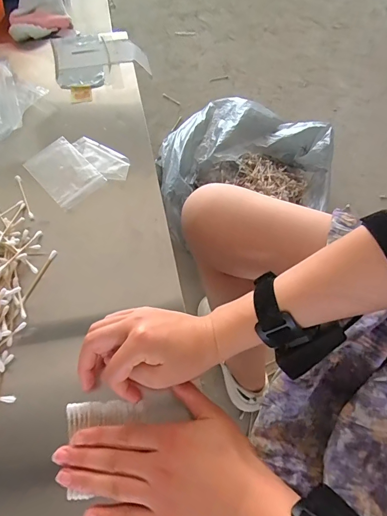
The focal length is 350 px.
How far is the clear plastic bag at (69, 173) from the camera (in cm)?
46.8
